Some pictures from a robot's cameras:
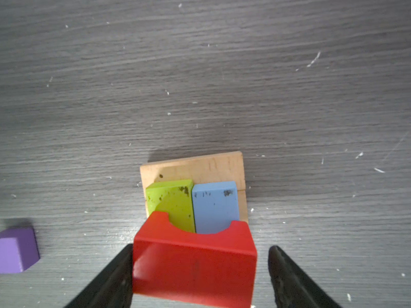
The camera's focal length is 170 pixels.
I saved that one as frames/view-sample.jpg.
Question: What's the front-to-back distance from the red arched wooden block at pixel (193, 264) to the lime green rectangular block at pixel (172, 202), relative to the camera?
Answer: Around 1.2 inches

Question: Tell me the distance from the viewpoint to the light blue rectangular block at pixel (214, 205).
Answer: Around 4.3 inches

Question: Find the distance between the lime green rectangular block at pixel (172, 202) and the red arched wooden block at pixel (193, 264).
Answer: Around 1.5 inches

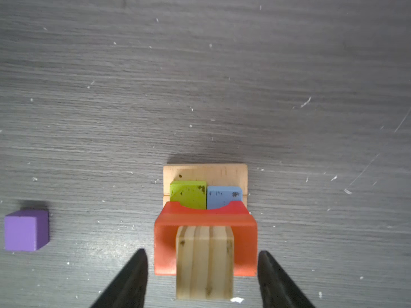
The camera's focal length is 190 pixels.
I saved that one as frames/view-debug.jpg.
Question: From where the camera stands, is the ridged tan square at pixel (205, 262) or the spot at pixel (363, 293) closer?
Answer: The ridged tan square at pixel (205, 262)

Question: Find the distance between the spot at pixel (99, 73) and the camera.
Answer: Around 7.0 inches

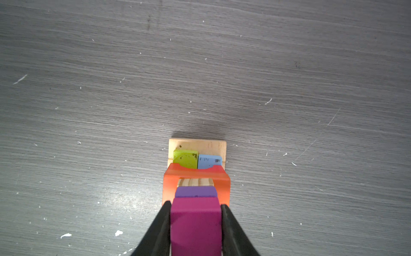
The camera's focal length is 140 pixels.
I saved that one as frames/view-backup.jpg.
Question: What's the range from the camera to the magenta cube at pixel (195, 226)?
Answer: Around 2.9 inches

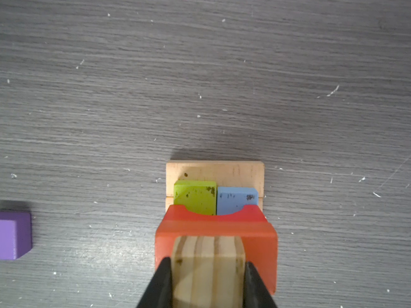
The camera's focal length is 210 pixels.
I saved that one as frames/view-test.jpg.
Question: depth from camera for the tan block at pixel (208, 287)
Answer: Around 3.2 inches

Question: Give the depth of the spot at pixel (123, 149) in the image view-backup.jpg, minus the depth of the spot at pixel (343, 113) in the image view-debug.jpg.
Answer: 1.0 inches

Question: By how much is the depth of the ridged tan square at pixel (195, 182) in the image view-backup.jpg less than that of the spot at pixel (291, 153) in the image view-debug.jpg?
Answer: 2.6 inches

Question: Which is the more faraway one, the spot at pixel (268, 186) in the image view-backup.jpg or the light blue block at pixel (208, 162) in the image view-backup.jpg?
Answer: The spot at pixel (268, 186) in the image view-backup.jpg

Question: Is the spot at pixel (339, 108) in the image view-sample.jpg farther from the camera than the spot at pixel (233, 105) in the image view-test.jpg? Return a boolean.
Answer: False

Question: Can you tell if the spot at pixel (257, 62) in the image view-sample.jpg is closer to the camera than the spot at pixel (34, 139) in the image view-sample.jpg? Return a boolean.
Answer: True

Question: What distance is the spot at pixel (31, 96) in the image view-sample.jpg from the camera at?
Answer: Around 5.6 inches

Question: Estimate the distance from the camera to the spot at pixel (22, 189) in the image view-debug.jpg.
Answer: Around 7.4 inches

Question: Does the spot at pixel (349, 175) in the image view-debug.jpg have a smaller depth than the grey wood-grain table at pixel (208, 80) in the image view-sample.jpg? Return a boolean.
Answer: False

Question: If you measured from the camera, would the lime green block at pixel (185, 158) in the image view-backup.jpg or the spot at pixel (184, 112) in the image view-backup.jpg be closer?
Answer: The lime green block at pixel (185, 158) in the image view-backup.jpg

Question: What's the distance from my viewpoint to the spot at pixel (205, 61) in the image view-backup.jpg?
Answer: Around 7.6 inches

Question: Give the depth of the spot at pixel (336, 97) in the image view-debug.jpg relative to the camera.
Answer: Around 6.8 inches

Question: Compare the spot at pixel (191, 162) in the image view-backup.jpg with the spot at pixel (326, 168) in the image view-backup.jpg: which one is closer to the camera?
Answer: The spot at pixel (191, 162) in the image view-backup.jpg

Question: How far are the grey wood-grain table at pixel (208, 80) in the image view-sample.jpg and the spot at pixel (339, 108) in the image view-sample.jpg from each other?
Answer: Around 3.8 inches

